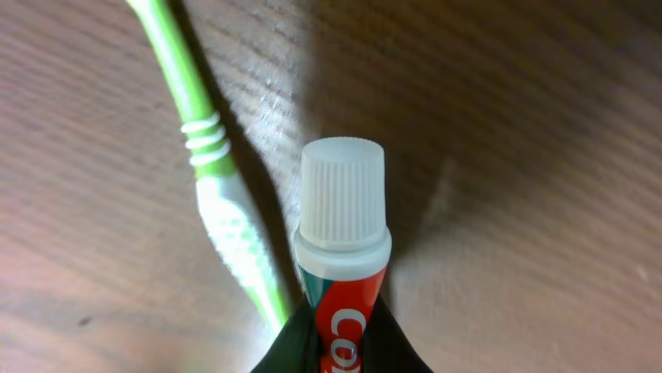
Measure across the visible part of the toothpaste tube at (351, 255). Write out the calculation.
Physical span ≈ 1.9 cm
Edges: (296, 255), (389, 255)
Span in pixels = 389 − 296 = 93 px
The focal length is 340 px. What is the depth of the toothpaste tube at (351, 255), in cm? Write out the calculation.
Depth = focal length × physical span / span in pixels = 340 × 1.9 / 93 = 6.9 cm
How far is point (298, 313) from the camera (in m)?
0.079
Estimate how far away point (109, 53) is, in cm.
7.6
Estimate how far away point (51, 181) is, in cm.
10.0
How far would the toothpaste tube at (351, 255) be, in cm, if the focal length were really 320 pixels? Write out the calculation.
Depth = focal length × physical span / span in pixels = 320 × 1.9 / 93 = 6.5 cm
